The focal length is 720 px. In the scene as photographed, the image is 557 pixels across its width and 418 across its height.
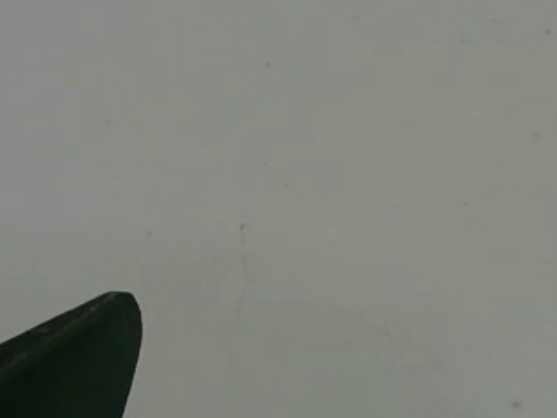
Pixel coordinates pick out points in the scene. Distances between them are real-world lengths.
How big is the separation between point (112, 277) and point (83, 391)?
0.15 m

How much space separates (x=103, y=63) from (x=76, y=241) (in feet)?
0.35

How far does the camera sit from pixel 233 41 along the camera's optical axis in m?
0.35

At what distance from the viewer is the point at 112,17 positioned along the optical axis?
38.0cm

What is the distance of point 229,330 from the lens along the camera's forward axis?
25.5cm

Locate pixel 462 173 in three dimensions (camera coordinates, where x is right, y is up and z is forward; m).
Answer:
(0.075, 0.015, 0.281)

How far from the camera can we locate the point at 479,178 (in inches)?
10.96

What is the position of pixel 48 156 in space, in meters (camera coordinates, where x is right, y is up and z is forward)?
(-0.098, 0.022, 0.324)

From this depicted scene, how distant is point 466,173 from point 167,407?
144 mm

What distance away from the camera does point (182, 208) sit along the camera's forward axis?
0.965ft

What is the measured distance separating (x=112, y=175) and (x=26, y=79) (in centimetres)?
8.4

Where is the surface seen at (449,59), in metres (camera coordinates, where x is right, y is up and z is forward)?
(0.080, 0.069, 0.324)

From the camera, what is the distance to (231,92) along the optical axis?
332mm

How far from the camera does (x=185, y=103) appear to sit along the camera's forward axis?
33.2cm

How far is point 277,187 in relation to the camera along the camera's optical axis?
293 millimetres

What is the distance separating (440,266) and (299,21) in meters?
0.16

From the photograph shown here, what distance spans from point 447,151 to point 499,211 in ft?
0.12

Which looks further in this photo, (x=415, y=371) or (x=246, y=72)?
(x=246, y=72)

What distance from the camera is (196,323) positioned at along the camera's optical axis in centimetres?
25.9

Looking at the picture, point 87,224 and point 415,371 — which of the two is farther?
point 87,224
